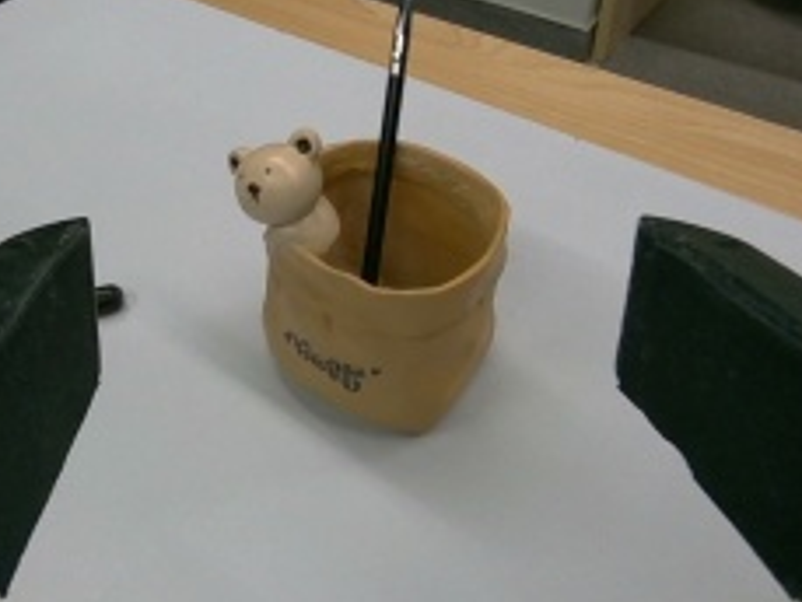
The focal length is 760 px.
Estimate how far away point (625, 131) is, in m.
0.415
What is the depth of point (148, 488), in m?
0.263
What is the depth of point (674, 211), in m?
0.339
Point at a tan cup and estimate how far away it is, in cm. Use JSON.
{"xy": [379, 348], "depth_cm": 23.5}
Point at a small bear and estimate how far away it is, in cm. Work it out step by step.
Location: (274, 169)
Endpoints: (273, 145), (296, 244)
Apparent size = √((296 − 273)² + (244 − 145)²) = 102 px
True size ≈ 3.1 cm
Depth = focal length × true size ÷ apparent size = 760 × 3.1 ÷ 102 = 23.1 cm
